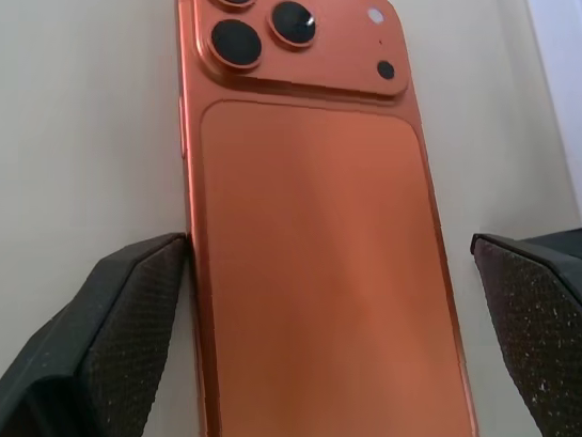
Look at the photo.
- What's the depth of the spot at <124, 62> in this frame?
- It's about 10.7cm away.
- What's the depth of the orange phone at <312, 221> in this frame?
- It's about 10.4cm away.
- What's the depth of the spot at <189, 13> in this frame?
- It's about 10.3cm away.
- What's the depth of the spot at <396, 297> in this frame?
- It's about 11.1cm away.
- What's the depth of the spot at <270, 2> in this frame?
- It's about 11.0cm away.
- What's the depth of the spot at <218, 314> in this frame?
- It's about 9.0cm away.
